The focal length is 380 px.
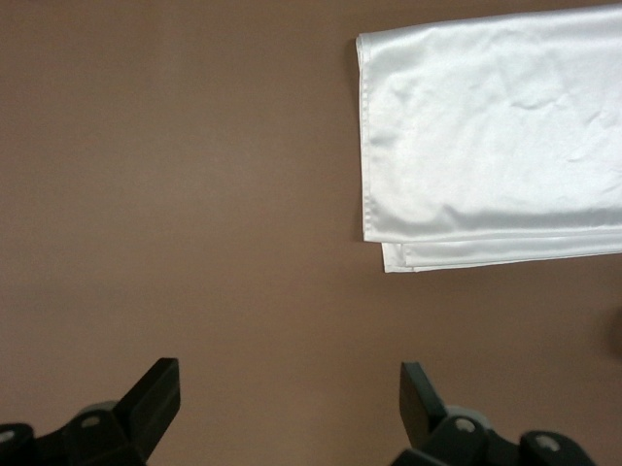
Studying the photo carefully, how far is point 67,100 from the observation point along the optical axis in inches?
22.82

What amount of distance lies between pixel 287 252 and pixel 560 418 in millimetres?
521

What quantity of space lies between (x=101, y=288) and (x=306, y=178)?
0.380 m

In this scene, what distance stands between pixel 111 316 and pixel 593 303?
0.772m

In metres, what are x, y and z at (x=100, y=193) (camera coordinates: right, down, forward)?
(-0.339, -0.069, 0.595)

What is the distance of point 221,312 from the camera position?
61.0cm

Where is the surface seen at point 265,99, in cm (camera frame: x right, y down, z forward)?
(-7.3, -20.9, 56.9)

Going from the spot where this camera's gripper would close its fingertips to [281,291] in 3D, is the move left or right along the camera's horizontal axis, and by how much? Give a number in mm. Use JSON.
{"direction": "left", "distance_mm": 42}

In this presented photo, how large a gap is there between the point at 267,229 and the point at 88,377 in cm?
39.6

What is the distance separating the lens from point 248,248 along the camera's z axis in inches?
23.49

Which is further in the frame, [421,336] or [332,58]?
[421,336]

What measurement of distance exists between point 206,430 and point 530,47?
78.5 centimetres

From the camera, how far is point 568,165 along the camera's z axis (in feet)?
1.833

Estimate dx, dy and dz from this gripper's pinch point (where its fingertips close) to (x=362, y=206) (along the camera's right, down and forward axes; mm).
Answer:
(84, -110, 417)

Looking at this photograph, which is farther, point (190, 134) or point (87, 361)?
point (87, 361)

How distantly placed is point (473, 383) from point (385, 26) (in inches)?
22.55

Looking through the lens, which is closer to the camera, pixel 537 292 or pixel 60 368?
pixel 537 292

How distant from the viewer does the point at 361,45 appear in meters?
0.529

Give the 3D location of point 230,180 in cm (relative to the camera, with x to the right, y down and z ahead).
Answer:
(-12.9, -8.9, 58.5)

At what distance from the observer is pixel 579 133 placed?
21.78 inches

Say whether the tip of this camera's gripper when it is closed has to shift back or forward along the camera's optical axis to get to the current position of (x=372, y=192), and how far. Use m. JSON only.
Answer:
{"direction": "forward", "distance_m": 0.411}

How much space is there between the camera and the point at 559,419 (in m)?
0.609

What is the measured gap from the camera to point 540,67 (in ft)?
1.785

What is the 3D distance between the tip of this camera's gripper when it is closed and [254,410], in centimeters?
52.3

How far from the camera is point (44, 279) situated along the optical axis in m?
0.613
